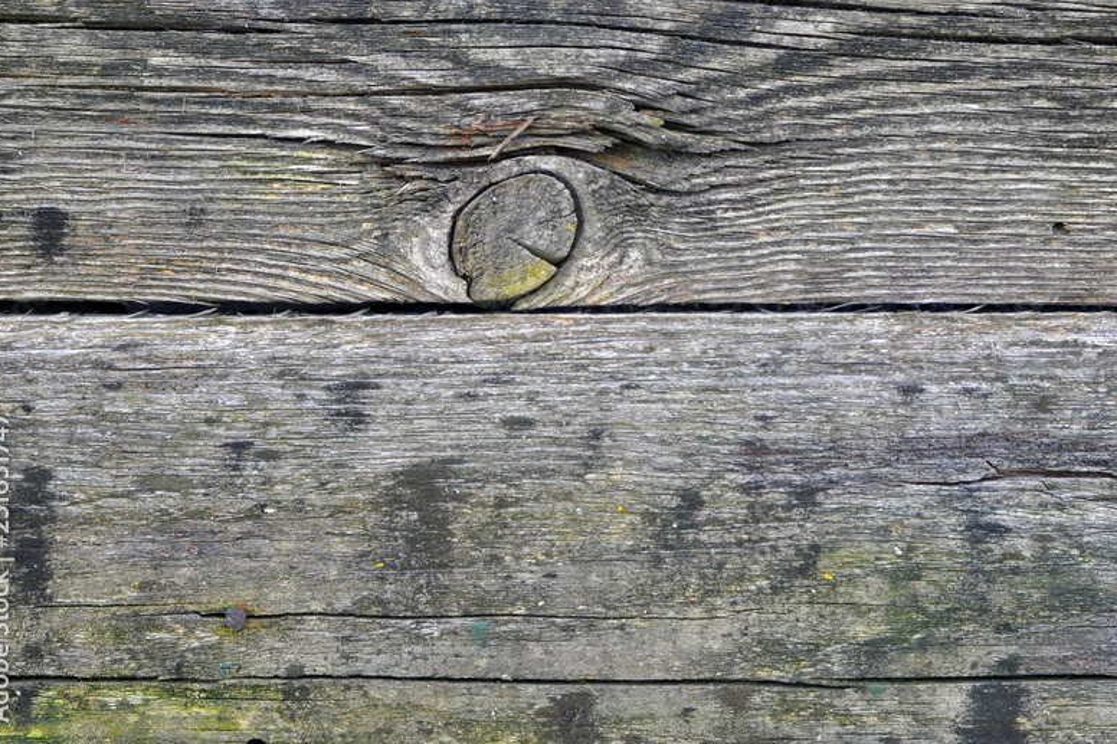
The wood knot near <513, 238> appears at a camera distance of 14 inches.
